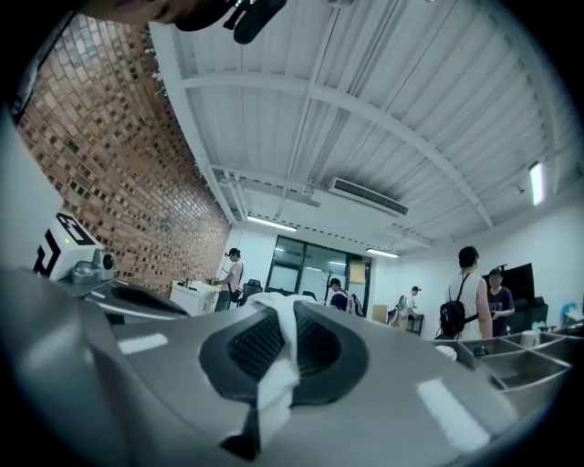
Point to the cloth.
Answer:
[271,370]

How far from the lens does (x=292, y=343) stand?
0.262 feet

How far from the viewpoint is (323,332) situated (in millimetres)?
67

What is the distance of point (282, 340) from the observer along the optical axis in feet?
0.27
